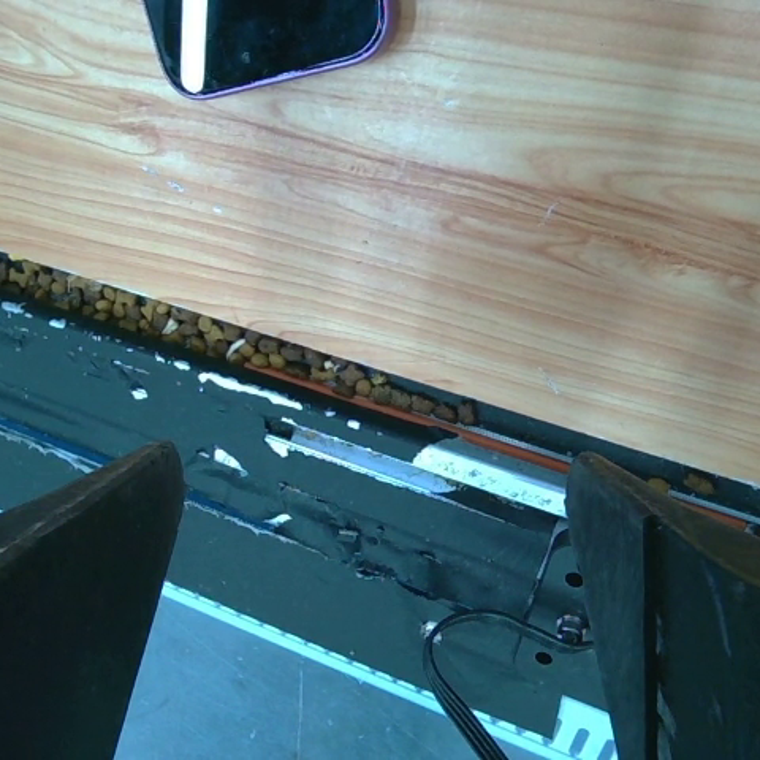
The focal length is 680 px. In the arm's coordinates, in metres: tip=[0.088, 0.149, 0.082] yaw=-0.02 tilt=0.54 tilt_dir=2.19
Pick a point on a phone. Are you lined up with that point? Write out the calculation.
Phone: at (235, 46)
Going straight down, the gripper lands at: (458, 339)
Error right in the picture ~ -0.061 m
Error up in the picture ~ 0.083 m
Picture right, in the arm's axes = (cos(yaw), sin(yaw)) = (cos(-0.02), sin(-0.02)) = (1.000, -0.020)
Picture up, in the arm's axes = (-sin(yaw), cos(yaw)) = (0.020, 1.000)
Move = error right * picture right + error up * picture up = -0.061 * (1.000, -0.020) + 0.083 * (0.020, 1.000) = (-0.059, 0.084) m
New position = tip + move = (0.088, 0.149) + (-0.059, 0.084) = (0.029, 0.233) m
Distance to move = sqrt((-0.059)**2 + 0.084**2) = 0.103 m
Lined up (within 0.02 m)? 0.103 >= 0.02, so no
